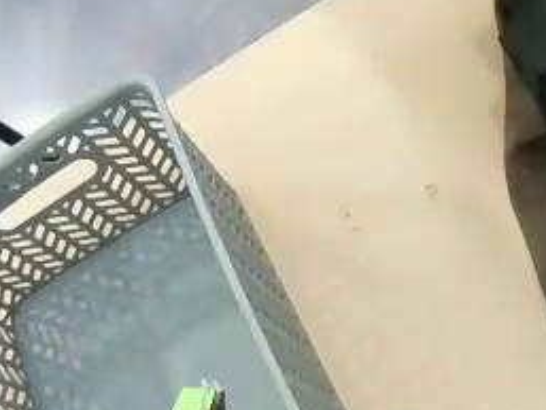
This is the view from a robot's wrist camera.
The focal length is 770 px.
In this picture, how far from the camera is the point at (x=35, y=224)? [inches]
~20 in.
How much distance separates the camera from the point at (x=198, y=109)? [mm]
~580 mm.
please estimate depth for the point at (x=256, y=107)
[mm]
~561 mm.
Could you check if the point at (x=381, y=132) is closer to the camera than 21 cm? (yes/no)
No.
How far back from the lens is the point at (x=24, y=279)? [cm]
~55 cm.
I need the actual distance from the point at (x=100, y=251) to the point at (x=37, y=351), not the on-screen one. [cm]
~9 cm.
